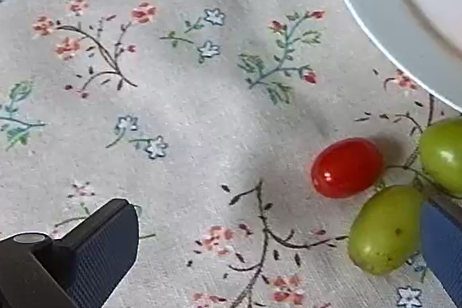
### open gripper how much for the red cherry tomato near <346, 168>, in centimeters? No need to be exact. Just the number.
3

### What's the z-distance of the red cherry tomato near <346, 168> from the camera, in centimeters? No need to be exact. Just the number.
20

